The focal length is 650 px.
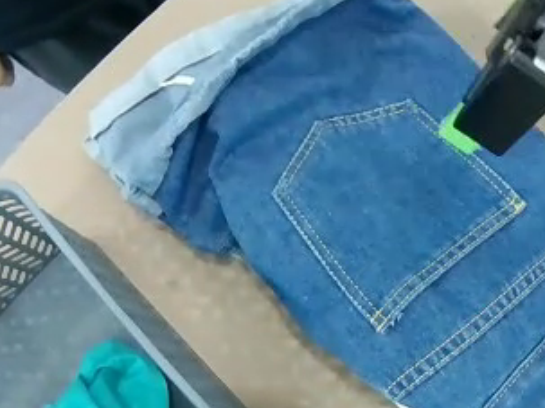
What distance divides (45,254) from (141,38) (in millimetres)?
199

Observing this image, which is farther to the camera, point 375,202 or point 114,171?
point 114,171

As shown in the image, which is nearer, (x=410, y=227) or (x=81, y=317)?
(x=410, y=227)

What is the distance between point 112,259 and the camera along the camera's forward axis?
0.502m

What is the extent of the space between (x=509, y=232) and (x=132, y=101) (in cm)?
29.1

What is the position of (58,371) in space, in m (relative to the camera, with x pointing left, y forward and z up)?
(0.171, 0.483, -0.128)

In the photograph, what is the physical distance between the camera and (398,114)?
44.5 centimetres

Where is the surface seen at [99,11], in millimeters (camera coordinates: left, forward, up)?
(196, 699, 219)

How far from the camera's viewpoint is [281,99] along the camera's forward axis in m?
0.433

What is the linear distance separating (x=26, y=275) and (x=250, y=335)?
18.7cm

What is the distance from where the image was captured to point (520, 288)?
14.82 inches

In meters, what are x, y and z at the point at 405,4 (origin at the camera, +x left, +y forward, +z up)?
(-0.094, 0.451, 0.146)

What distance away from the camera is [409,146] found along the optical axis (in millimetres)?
436

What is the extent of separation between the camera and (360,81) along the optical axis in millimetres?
454

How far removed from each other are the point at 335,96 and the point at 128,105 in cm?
15.8

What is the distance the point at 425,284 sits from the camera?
37.9 cm

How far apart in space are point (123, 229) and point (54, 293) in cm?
7.6

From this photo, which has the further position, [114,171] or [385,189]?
[114,171]

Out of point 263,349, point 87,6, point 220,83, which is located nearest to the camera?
point 220,83

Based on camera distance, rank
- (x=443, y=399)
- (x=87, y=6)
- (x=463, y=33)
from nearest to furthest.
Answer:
(x=443, y=399) → (x=463, y=33) → (x=87, y=6)

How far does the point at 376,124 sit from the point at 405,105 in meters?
0.026

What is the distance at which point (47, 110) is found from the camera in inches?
60.92

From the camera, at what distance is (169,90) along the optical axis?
0.490 meters
